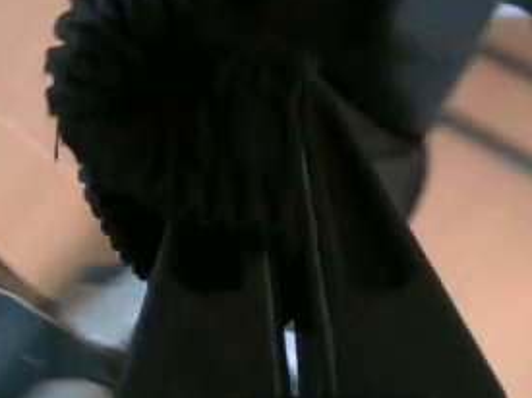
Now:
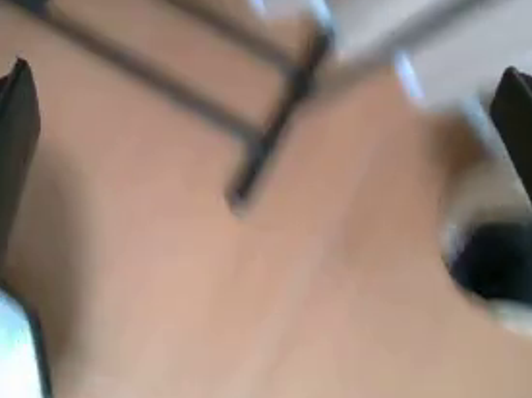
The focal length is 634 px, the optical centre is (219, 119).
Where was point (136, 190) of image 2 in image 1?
[451, 238]
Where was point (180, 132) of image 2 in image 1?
[496, 183]
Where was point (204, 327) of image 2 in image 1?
[526, 386]
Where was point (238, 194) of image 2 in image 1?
out of view
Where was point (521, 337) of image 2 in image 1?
out of view
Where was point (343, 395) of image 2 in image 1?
out of view
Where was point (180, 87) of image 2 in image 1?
[495, 138]
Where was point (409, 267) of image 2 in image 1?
out of view
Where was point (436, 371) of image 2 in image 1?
out of view
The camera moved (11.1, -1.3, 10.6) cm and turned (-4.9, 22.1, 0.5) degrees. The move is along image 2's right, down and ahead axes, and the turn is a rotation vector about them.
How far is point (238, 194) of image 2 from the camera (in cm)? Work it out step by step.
In image 1: out of view, so can't triangulate
Depth by eye ~ 119.9 cm
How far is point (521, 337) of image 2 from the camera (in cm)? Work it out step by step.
In image 1: out of view, so can't triangulate
Depth by eye ~ 125.4 cm
